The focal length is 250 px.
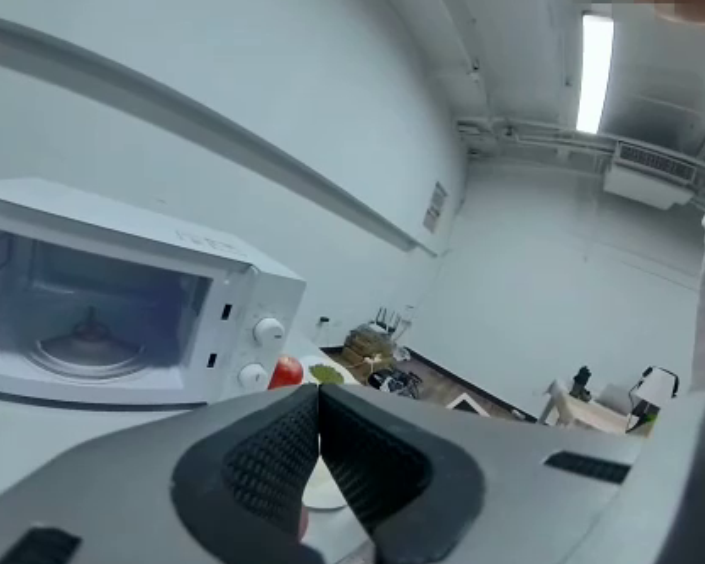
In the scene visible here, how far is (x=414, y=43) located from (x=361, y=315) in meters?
2.702

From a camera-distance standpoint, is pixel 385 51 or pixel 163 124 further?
pixel 385 51

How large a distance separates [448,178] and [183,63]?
293.8 centimetres

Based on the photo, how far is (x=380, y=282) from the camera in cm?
279.4

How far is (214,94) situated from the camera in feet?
2.903

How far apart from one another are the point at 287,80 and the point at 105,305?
1380 mm

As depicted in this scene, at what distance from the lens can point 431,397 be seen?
2610 mm

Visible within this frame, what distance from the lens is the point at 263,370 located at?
0.350m

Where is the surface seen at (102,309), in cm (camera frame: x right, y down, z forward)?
(-46.5, 6.1, 34.9)

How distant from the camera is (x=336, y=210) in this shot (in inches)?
76.41

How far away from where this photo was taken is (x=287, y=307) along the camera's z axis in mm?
346

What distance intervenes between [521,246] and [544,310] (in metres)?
0.824

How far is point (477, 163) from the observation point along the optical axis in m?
3.328

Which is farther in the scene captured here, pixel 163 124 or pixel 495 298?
pixel 495 298

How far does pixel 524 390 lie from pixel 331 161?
130.00 inches

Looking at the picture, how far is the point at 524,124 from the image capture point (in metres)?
2.248

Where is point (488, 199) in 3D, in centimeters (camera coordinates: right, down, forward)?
(187.0, -109.0, 322.1)

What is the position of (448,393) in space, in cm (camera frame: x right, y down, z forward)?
(113.0, 130.2, 285.2)

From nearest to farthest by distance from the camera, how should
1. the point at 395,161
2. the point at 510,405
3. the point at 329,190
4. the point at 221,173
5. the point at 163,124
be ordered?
1. the point at 163,124
2. the point at 221,173
3. the point at 329,190
4. the point at 395,161
5. the point at 510,405

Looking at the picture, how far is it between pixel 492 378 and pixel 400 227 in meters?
2.238

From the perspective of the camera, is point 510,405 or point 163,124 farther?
point 510,405

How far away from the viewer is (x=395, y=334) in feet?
11.300

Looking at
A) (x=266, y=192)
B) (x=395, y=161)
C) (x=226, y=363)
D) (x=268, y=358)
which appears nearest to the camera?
(x=226, y=363)
